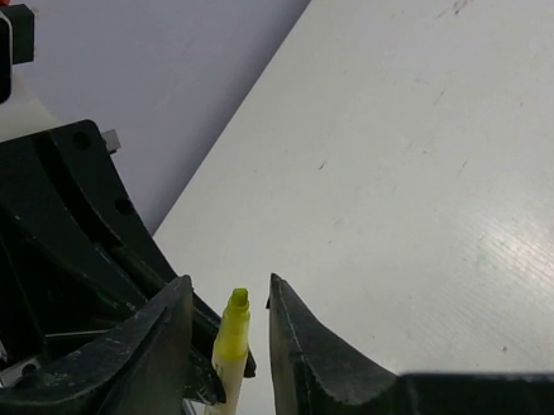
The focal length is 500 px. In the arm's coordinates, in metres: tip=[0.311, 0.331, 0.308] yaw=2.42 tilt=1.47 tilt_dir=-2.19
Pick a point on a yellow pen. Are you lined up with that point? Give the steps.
Yellow pen: at (229, 356)
Spot straight below the gripper: (228, 289)
Error right in the picture ~ -0.008 m
Error up in the picture ~ -0.016 m
Picture right, in the arm's axes = (cos(yaw), sin(yaw)) = (cos(2.42), sin(2.42)) = (-0.751, 0.661)
Picture up, in the arm's axes = (-sin(yaw), cos(yaw)) = (-0.661, -0.751)
Move = error right * picture right + error up * picture up = -0.008 * (-0.751, 0.661) + (-0.016) * (-0.661, -0.751) = (0.017, 0.007) m
New position = tip + move = (0.311, 0.331) + (0.017, 0.007) = (0.328, 0.338) m
Distance to move = sqrt(0.017**2 + 0.007**2) = 0.018 m
Lined up (within 0.02 m)? 0.018 < 0.02, so yes
